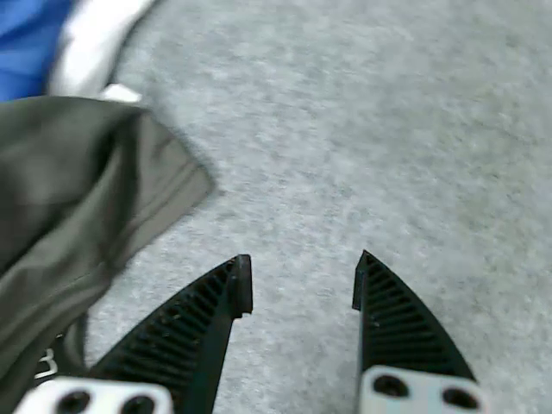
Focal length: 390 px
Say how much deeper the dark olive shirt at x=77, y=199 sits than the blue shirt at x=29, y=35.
My estimate is 0.033 m.
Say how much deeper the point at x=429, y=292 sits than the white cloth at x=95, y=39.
My estimate is 0.050 m.
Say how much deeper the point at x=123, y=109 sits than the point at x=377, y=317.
My estimate is 0.129 m.
